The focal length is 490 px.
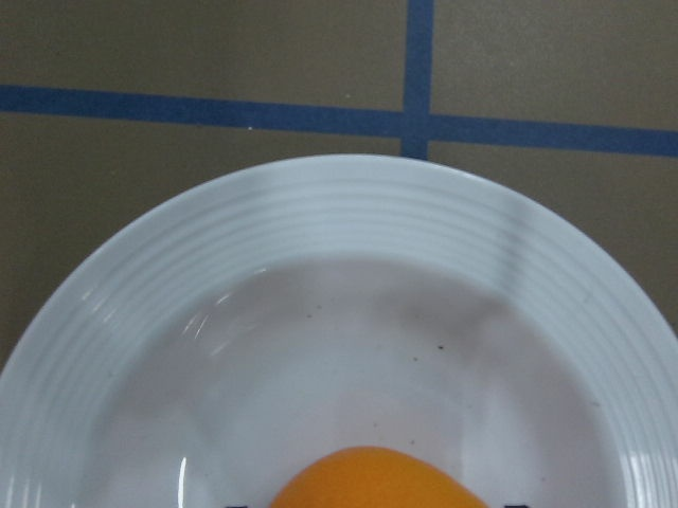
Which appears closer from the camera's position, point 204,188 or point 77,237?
point 204,188

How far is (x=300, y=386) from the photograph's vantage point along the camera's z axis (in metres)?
0.17

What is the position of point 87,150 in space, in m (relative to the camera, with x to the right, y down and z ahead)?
(-0.088, -0.037, 0.172)

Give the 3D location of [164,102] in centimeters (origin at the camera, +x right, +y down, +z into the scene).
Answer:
(-6.2, -5.5, 17.5)

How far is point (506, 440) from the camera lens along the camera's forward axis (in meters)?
0.17

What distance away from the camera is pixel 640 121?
6.99 inches

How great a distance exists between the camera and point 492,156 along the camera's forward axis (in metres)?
0.18

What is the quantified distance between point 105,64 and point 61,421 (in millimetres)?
121

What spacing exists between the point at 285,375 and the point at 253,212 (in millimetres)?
57

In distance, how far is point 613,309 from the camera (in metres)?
0.16

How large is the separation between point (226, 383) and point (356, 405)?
4.5 centimetres

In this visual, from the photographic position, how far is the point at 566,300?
0.16m

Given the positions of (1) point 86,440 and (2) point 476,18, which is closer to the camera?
(1) point 86,440

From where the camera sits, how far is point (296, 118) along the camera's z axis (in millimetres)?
175

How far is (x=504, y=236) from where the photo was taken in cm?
15.4

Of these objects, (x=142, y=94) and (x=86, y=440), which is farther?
(x=142, y=94)

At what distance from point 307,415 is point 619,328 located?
10.6 centimetres

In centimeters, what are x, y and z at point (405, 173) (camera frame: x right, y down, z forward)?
(2.0, -2.5, 15.0)

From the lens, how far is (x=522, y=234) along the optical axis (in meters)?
0.15

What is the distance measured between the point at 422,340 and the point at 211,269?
0.242 ft

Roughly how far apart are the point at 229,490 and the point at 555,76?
185 millimetres
